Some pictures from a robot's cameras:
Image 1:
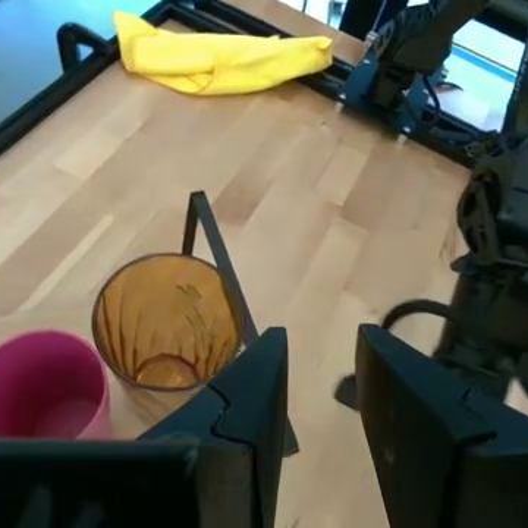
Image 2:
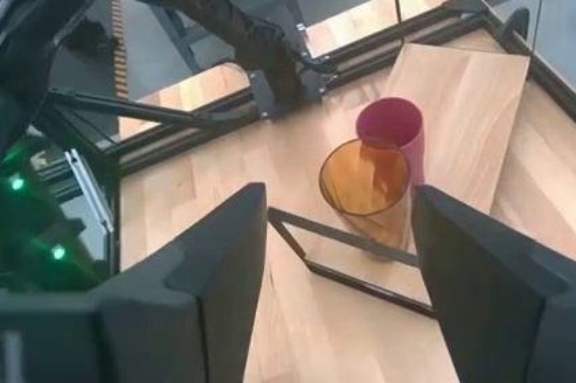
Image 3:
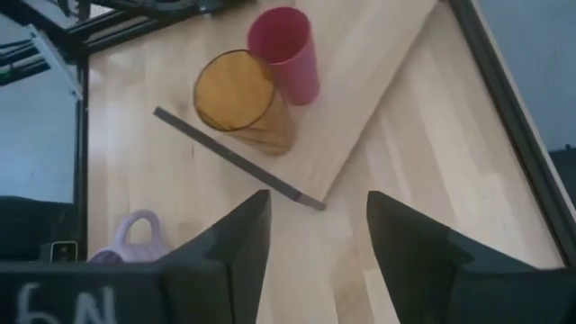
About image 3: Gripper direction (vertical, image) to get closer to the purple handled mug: down.
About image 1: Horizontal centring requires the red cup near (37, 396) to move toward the right.
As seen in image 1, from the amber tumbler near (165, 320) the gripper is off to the right.
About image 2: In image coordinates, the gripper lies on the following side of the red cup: left.
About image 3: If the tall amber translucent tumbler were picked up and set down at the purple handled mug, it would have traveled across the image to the left.
